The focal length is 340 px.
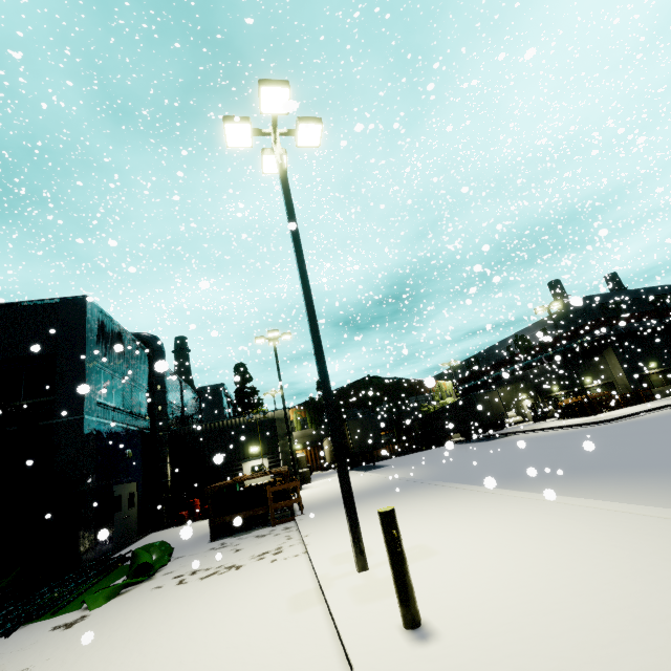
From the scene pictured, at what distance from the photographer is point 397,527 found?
3916 mm

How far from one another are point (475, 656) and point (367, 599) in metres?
1.86

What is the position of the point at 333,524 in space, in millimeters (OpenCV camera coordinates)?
(-44, 5240, 9289)

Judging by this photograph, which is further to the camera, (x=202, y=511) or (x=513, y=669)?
(x=202, y=511)

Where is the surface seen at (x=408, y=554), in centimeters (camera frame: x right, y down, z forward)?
(126, 379, 582)

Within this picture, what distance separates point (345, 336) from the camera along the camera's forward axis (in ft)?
41.9

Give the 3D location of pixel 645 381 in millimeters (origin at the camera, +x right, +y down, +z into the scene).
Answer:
(29290, 4312, 31719)

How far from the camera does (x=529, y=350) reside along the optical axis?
41.7 meters

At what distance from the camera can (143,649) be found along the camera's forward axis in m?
4.82

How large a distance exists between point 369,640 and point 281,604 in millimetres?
2355

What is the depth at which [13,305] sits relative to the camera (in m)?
13.5

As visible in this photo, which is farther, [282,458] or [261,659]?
[282,458]

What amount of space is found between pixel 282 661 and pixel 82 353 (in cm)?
1359

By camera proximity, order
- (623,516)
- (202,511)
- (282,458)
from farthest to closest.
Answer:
(282,458) → (202,511) → (623,516)

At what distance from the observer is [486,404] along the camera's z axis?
99.1ft

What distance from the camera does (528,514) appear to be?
6.50m

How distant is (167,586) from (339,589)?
5.03 meters

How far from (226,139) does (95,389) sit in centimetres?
1131

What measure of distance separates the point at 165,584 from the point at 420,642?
7.05 meters

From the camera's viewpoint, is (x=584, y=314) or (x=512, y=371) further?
(x=512, y=371)

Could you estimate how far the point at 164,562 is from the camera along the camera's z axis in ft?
31.4

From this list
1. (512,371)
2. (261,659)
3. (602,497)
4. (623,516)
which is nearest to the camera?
(261,659)

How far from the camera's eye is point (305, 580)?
6090 mm
